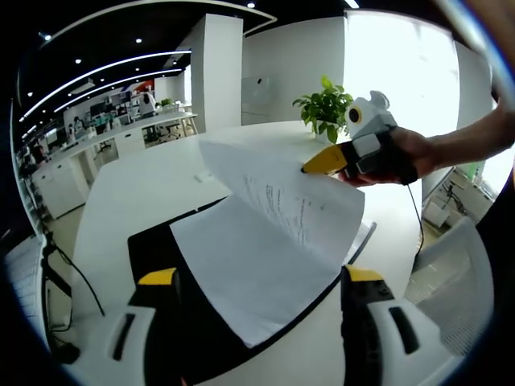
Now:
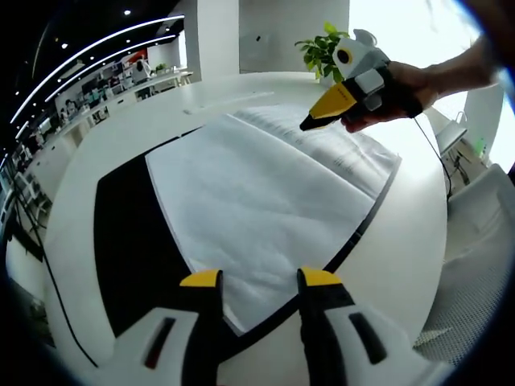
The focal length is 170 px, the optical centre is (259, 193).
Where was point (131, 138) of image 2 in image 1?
[151, 199]
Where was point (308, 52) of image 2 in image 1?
[305, 108]
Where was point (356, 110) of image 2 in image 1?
moved
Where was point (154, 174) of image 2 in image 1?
[182, 245]
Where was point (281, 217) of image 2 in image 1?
[273, 284]
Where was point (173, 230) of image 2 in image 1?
[206, 290]
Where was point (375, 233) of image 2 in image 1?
hidden
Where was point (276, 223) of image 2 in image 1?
[270, 288]
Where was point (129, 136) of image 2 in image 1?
[149, 195]
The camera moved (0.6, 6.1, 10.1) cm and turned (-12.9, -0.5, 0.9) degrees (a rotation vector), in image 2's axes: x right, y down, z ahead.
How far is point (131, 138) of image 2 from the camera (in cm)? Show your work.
Same point in image 1: (151, 199)
Lens distortion: too large to triangulate
Estimated depth ≈ 30.7 cm
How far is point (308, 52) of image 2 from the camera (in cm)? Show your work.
Same point in image 1: (305, 108)
Lens distortion: too large to triangulate
Estimated depth ≈ 61.2 cm
